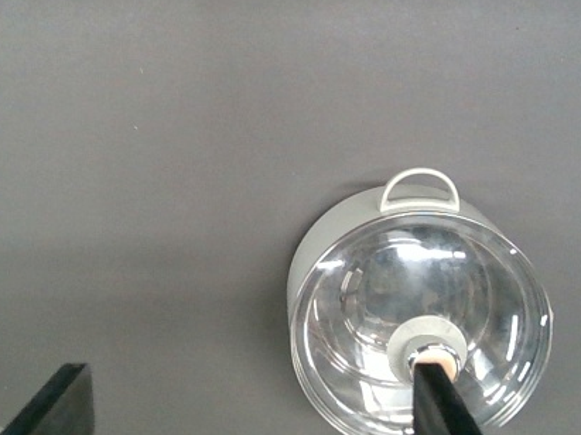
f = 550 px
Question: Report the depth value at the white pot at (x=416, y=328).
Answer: 0.481 metres

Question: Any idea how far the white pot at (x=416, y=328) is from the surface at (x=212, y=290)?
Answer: 0.255 metres

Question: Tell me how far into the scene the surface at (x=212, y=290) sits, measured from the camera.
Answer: 0.640 metres

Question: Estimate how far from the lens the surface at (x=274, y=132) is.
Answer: 0.595 metres

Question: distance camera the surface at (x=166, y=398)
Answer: 0.674 metres

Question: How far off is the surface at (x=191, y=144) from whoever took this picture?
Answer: 0.599 metres

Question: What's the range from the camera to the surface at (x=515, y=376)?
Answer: 0.546 metres

